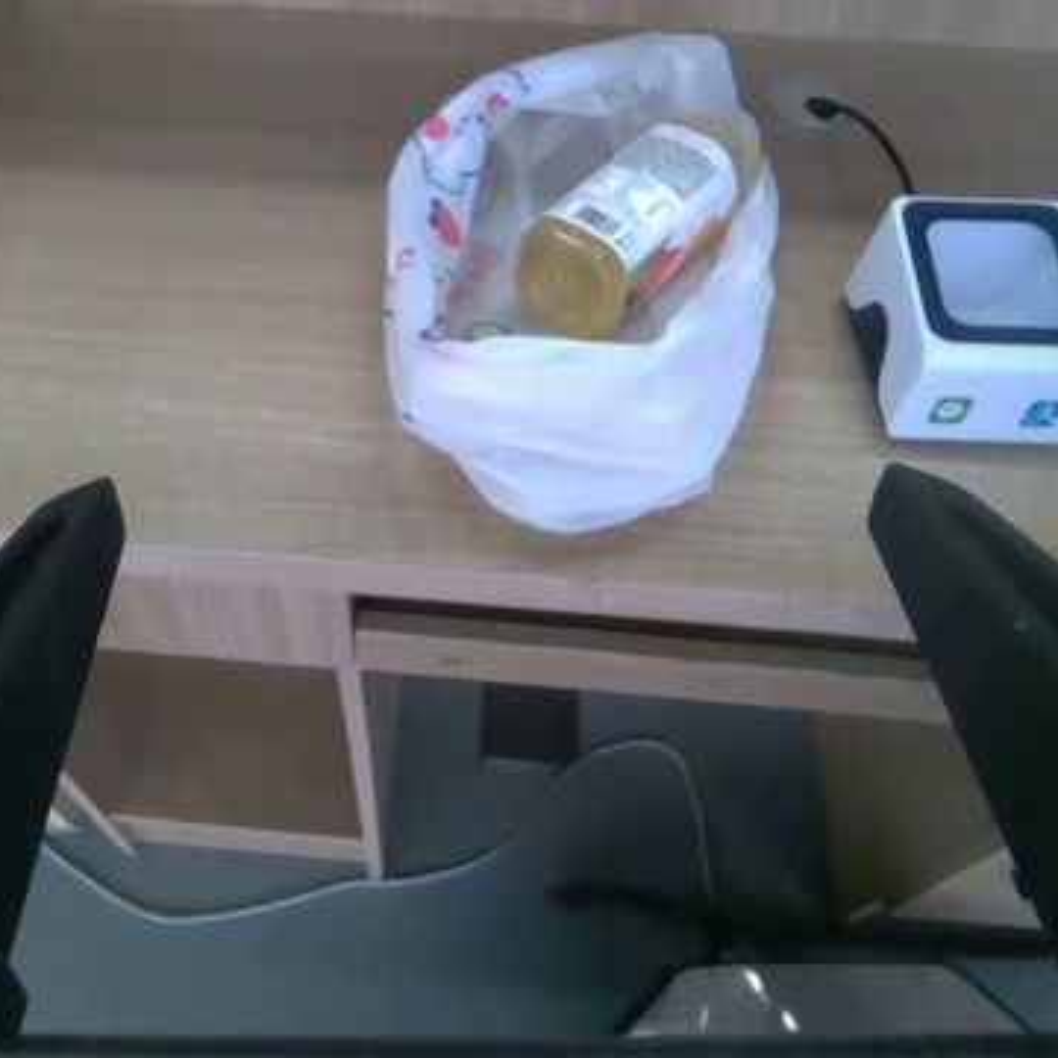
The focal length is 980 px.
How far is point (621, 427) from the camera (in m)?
0.417
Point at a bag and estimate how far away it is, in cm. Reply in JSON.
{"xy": [583, 427], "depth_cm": 41.5}
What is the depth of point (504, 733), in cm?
116.2
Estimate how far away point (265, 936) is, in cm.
103.8
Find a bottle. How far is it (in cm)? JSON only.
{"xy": [642, 218], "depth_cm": 50.0}
